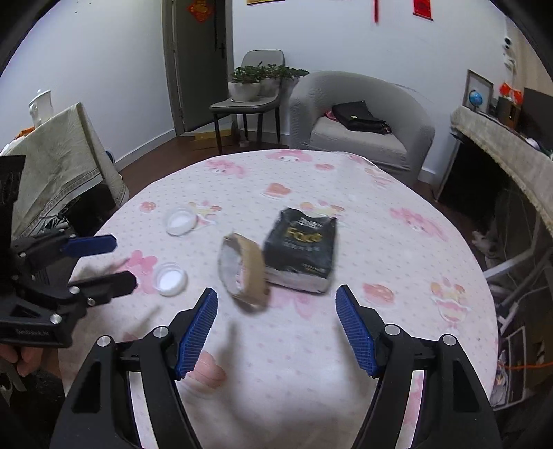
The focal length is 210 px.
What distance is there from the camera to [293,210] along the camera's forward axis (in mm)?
200

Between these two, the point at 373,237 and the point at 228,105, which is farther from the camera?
the point at 228,105

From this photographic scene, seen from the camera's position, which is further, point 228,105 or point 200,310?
point 228,105

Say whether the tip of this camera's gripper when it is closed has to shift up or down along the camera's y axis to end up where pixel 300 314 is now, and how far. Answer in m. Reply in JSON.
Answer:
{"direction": "down", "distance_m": 0.024}

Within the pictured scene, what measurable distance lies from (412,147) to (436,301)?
0.924 m

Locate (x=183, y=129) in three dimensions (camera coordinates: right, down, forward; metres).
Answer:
(-1.088, -1.213, 2.099)

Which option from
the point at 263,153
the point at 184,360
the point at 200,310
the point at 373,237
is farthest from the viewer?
the point at 263,153

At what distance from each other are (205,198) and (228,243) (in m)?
0.110

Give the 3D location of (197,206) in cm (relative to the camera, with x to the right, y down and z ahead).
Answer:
(-9.5, -3.3, 24.2)

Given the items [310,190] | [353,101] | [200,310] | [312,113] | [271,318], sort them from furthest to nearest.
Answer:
[353,101], [312,113], [310,190], [271,318], [200,310]

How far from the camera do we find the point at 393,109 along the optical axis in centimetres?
92.3

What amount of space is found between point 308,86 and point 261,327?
43.04 inches

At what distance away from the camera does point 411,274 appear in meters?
0.170

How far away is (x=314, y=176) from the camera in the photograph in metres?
0.286

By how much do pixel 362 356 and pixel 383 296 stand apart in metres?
0.103

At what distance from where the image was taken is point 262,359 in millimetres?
125

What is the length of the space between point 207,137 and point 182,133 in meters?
0.725

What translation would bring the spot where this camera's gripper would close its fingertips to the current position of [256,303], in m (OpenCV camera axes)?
(-0.015, 0.014, 0.016)

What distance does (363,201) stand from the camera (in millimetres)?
248

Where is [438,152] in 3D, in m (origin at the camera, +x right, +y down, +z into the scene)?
(1.193, -0.595, 1.143)

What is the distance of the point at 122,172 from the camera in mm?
1545

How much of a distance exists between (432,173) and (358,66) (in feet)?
3.139

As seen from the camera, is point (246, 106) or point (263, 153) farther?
point (246, 106)

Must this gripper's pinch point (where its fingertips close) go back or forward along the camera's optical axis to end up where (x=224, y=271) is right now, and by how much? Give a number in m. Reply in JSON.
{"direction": "forward", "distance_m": 0.032}

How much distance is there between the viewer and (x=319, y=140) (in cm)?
91.4

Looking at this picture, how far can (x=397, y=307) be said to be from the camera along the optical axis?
147 mm

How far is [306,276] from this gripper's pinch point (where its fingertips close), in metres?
0.031
